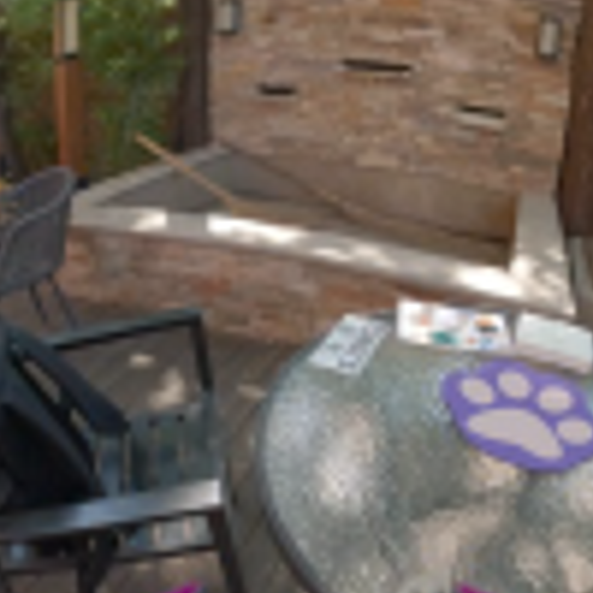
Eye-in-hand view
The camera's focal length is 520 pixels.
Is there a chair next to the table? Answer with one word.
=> Yes
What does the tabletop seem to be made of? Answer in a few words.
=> Textured glass
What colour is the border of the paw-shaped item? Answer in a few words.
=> Purple
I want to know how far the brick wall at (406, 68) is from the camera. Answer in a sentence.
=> I'd estimate 319 cm.
